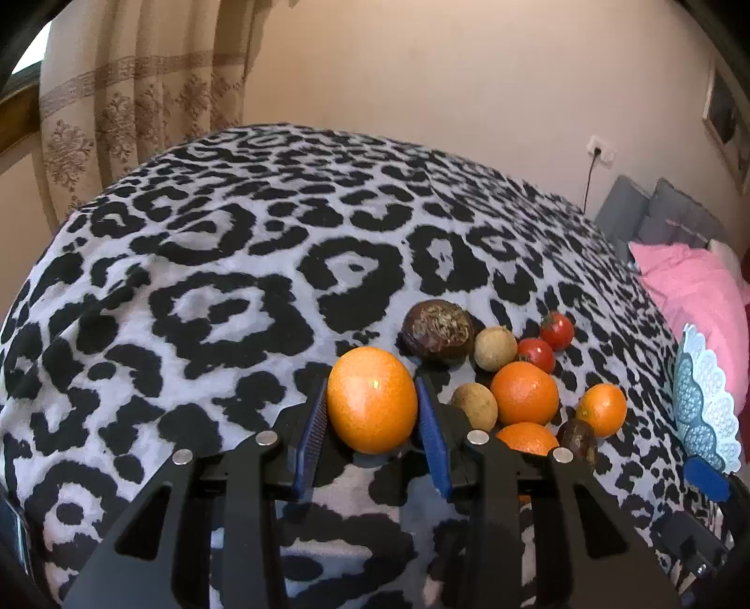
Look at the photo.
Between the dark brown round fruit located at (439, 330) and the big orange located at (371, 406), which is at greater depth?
the dark brown round fruit

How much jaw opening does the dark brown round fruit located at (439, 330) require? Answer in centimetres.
about 4.1 cm

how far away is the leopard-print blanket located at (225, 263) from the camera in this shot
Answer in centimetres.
about 16.5 cm

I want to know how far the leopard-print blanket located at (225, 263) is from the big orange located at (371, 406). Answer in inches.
about 5.1 in

